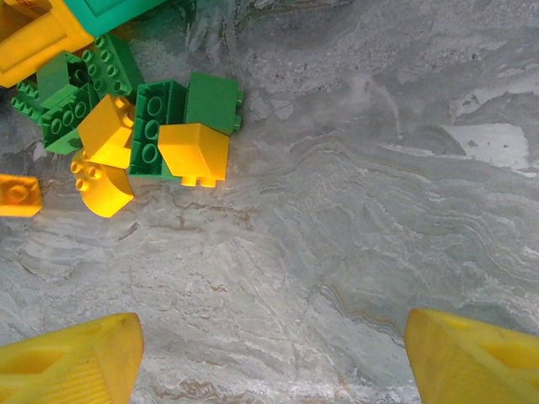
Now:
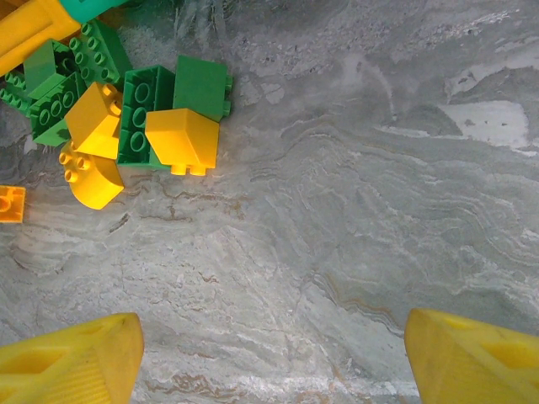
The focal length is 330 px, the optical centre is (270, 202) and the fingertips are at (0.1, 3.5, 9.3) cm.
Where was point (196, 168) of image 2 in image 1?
[207, 180]
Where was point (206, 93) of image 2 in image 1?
[218, 108]
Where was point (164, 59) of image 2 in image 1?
[175, 72]
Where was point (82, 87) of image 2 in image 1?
[95, 98]
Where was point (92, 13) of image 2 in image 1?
[106, 27]
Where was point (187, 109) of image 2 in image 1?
[200, 124]
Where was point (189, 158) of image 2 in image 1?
[200, 171]
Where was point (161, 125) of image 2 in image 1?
[174, 139]
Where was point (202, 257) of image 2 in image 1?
[211, 267]
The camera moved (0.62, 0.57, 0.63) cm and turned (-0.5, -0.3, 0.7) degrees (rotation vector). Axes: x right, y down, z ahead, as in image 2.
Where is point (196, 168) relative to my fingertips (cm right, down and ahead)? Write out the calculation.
In image 1: (207, 180)
Lens distortion: small
Without the rotation = (207, 180) rotated by (0.5, 0.3, -0.7) degrees = (208, 178)
Parallax in x = 208 - 196 = 12 px
Pixels from centre = 208 - 270 = -62 px
Depth = (focal length * move right - pixels from centre * move ahead) / parallax = (330 * 0.62 - (-62) * 0.63) / 12 = (204.6 - (-39.06)) / 12 = 243.66 / 12 = 20.3 cm
Right of the camera = (x - centre x) * depth / focal length = (196 - 270) * 20.3 / 330 = -4.6 cm
Down from the camera = (y - centre y) * depth / focal length = (168 - 202) * 20.3 / 330 = -2.1 cm
Offset = (right, down, depth) - fingertips = (-4.6, -2.1, 20.3) - (0.1, 3.5, 9.3) = (-4.7, -5.6, 11.0) cm
Between the fingers? no
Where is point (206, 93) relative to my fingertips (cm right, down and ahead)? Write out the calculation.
In image 1: (218, 108)
Lens distortion: small
Without the rotation = (218, 108) rotated by (0.5, 0.3, -0.7) degrees = (218, 106)
Parallax in y = 106 - 93 = 13 px
Pixels from centre = 106 - 202 = -96 px
Depth = (focal length * move down - pixels from centre * move ahead) / parallax = (330 * 0.57 - (-96) * 0.63) / 13 = (188.1 - (-60.48)) / 13 = 248.58 / 13 = 19.1 cm
Right of the camera = (x - centre x) * depth / focal length = (206 - 270) * 19.1 / 330 = -3.7 cm
Down from the camera = (y - centre y) * depth / focal length = (93 - 202) * 19.1 / 330 = -6.3 cm
Offset = (right, down, depth) - fingertips = (-3.7, -6.3, 19.1) - (0.1, 3.5, 9.3) = (-3.8, -9.8, 9.8) cm
Between the fingers? no
